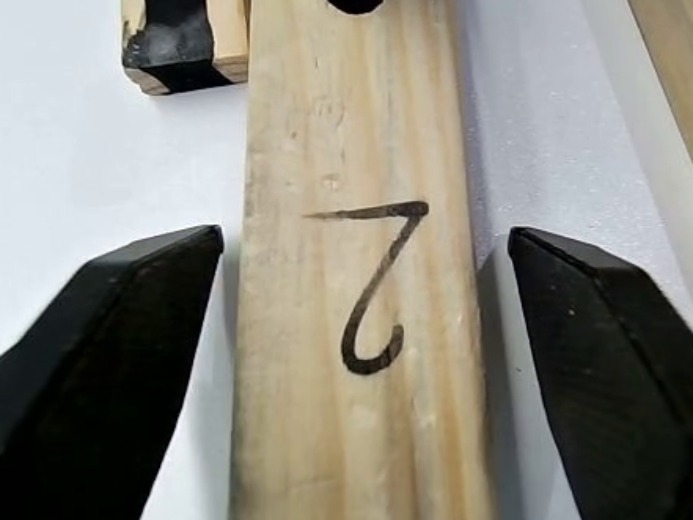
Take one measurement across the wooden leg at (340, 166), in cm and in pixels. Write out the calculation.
Real size ≈ 4.3 cm
Edges: (245, 166), (464, 166)
Size in the image = 464 - 245 = 219 px
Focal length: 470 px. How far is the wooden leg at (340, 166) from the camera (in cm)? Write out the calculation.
Distance from the camera = focal length · real size / size in the image = 470 · 4.3 / 219 = 9.2 cm
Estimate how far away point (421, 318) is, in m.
0.09
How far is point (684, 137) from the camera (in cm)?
11.0
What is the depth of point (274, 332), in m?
0.09
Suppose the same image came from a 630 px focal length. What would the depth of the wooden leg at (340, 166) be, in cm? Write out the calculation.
Distance from the camera = focal length · real size / size in the image = 630 · 4.3 / 219 = 12.4 cm
